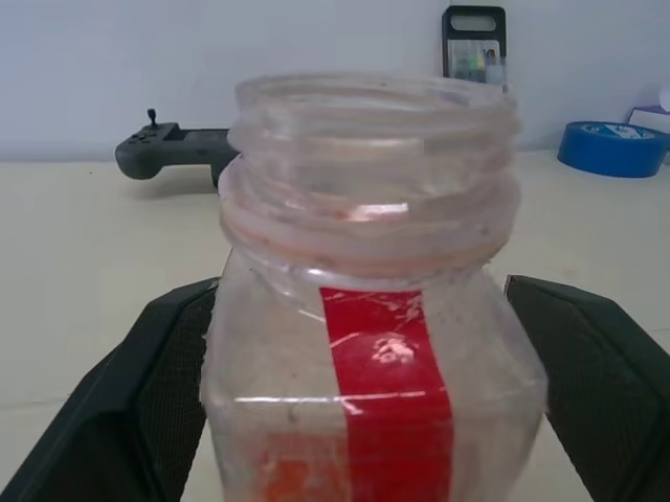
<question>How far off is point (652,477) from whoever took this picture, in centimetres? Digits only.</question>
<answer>6.0</answer>
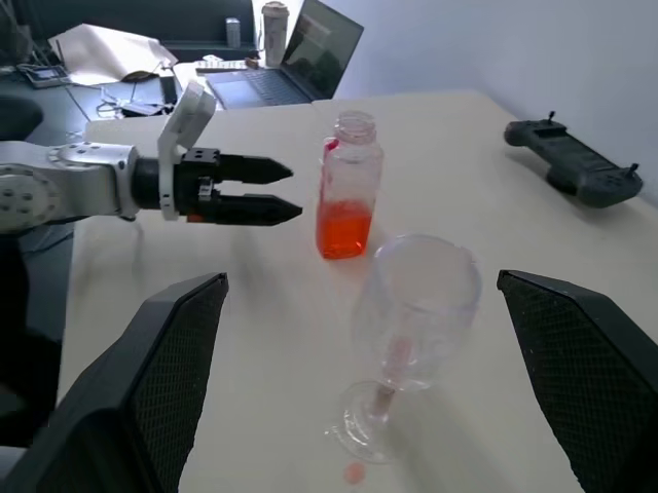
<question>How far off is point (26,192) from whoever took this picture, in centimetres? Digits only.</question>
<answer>31.4</answer>
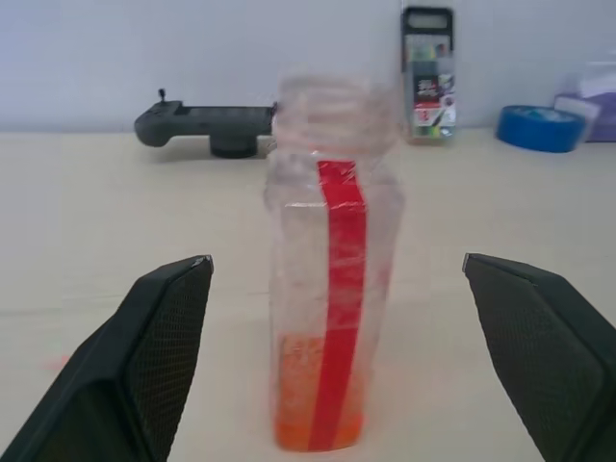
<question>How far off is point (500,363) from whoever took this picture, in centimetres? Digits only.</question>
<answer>8.4</answer>
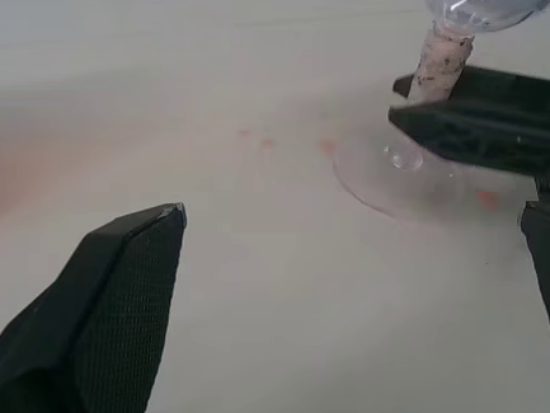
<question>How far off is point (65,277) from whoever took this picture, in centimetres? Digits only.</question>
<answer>7.2</answer>
